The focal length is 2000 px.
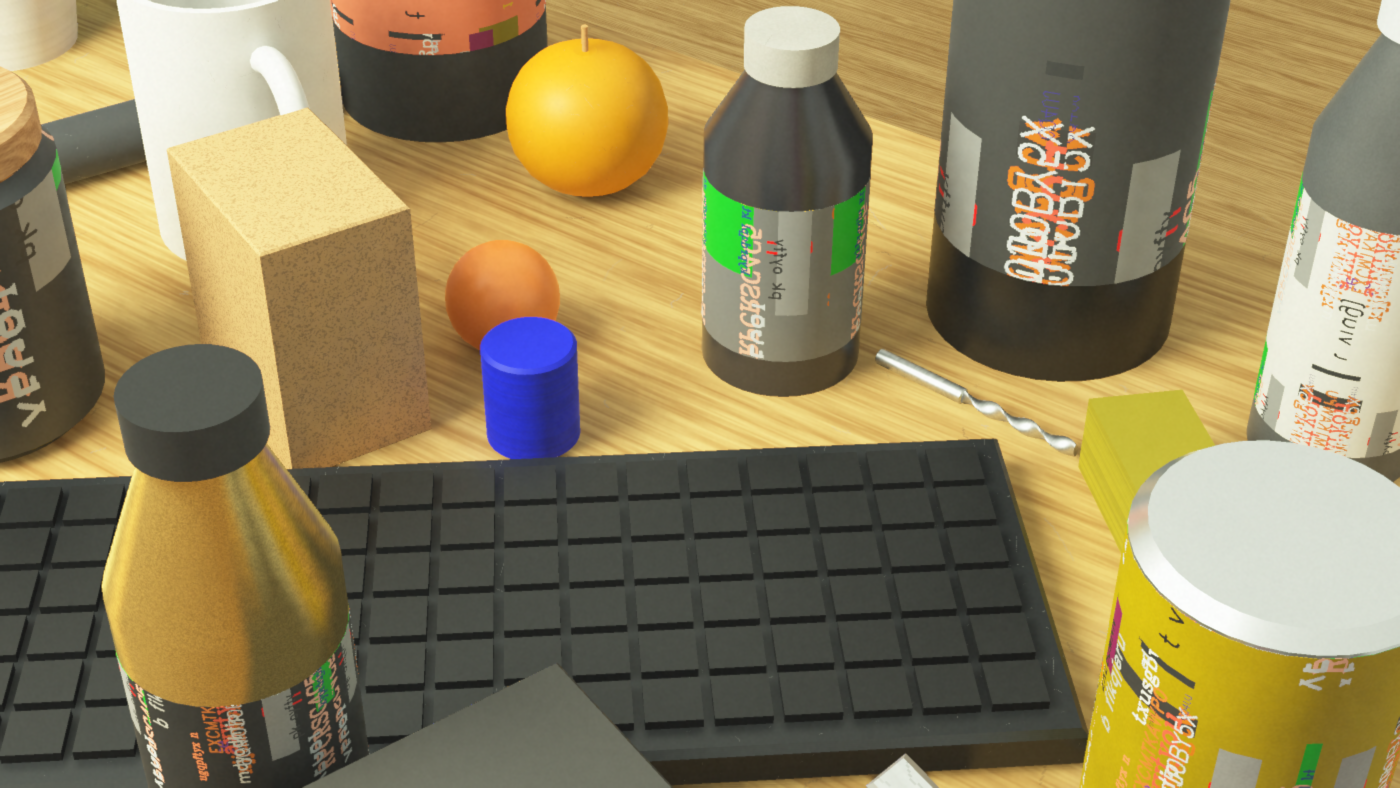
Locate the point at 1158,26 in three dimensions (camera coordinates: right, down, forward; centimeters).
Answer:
(14.0, -11.2, 61.0)

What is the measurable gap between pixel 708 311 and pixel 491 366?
0.281ft

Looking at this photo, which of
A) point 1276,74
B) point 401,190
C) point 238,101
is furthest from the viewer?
point 1276,74

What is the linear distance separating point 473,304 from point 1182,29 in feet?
0.810

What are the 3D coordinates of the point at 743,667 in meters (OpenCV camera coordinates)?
(0.012, 0.076, 0.557)

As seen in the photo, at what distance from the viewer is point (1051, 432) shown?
66.8 cm

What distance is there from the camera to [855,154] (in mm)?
637

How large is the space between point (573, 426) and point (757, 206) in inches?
3.69

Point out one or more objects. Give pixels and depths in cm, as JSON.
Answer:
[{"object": "cylinder", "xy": [531, 388], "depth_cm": 63.4}, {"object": "bottle", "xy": [225, 588], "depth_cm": 41.8}]

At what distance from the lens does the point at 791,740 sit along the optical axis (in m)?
0.539

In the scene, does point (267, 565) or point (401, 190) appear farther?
point (401, 190)

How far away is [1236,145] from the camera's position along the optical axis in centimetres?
244.9

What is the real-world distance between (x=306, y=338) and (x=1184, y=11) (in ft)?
0.943

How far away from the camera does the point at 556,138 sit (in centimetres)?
74.8

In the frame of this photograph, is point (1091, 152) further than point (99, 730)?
Yes

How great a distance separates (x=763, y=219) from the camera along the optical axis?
2.100ft

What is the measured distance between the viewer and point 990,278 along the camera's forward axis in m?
0.676

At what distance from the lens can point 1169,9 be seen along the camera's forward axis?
60.7cm
